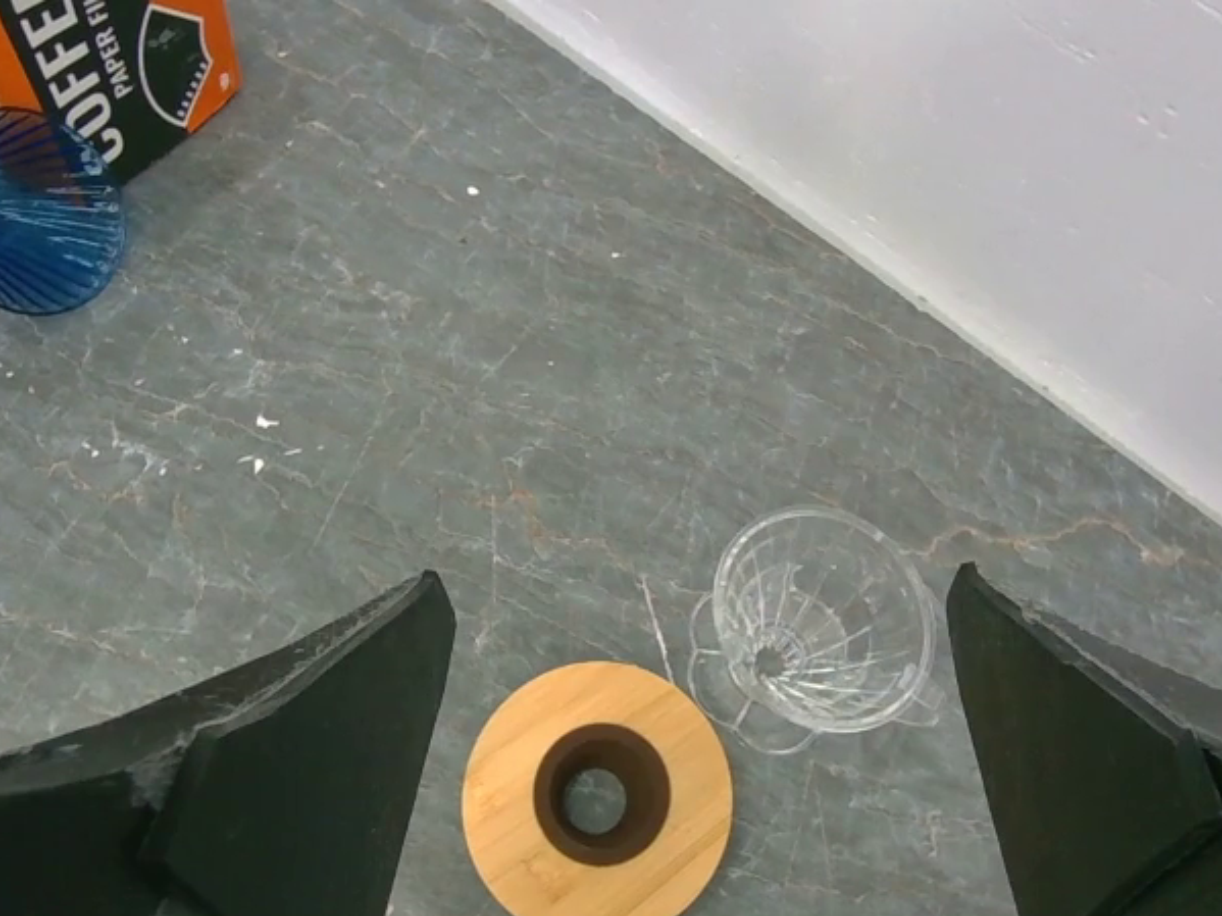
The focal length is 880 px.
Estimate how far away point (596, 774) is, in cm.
40.9
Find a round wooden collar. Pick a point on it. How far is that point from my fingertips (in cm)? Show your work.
Where the fingertips would meet: at (698, 592), depth ≈ 15.0 cm
Round wooden collar: at (594, 886), depth ≈ 37.1 cm
Ahead = object depth − fingertip depth = 37.1 − 15.0 = 22.1 cm
Right of the fingertips ≈ -4.6 cm
Down from the fingertips ≈ 14.9 cm
Total distance = √(ahead² + right² + down²) = √(22.1² + (-4.6)² + 14.9²) = 27.0 cm
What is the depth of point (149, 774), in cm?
7.0
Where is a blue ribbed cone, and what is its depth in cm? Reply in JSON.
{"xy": [7, 194], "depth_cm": 41.6}
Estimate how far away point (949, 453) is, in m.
0.564
